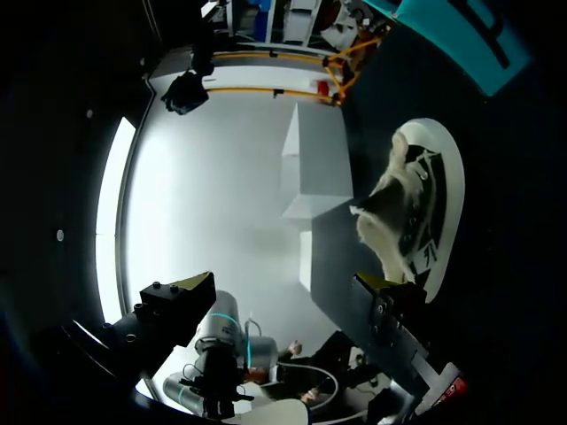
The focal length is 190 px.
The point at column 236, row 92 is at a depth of 1908 mm.
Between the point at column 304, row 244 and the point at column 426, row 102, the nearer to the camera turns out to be the point at column 426, row 102.
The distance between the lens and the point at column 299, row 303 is 1554 mm.
